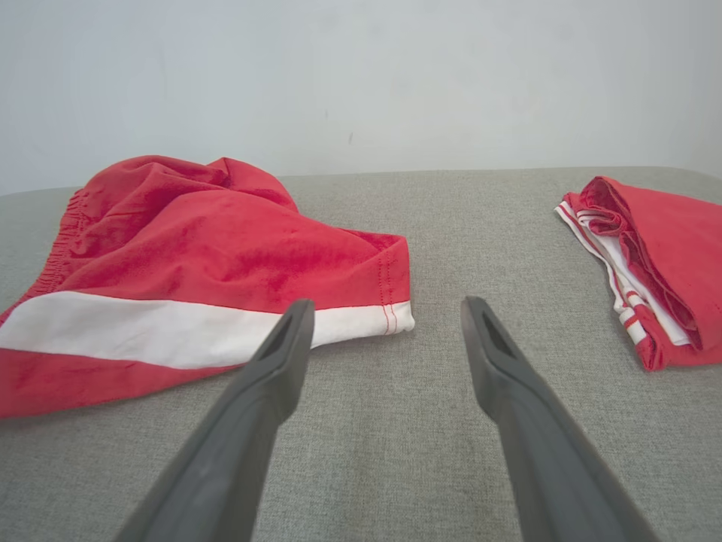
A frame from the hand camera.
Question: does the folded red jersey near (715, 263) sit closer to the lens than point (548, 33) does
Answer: Yep

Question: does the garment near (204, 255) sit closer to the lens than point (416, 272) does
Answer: Yep

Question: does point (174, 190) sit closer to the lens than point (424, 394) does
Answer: Nope

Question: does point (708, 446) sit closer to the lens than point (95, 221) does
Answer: Yep

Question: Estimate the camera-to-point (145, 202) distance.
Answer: 28.1 centimetres

